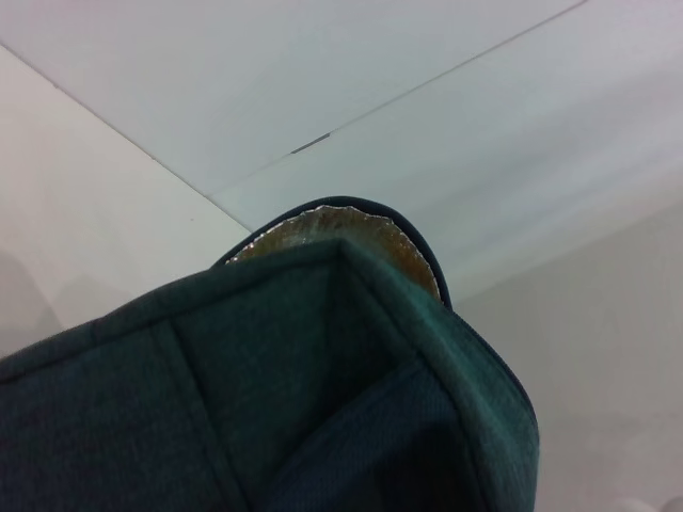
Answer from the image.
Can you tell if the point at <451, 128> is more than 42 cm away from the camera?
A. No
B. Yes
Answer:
B. Yes
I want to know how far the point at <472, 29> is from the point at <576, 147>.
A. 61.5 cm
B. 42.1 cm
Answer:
B. 42.1 cm
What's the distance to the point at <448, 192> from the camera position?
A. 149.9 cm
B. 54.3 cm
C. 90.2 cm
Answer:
C. 90.2 cm
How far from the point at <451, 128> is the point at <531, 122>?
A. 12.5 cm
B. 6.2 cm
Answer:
A. 12.5 cm
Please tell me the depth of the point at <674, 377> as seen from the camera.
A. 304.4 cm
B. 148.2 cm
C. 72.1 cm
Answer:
B. 148.2 cm
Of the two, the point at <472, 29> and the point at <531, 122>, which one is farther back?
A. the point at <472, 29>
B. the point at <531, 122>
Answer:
B. the point at <531, 122>
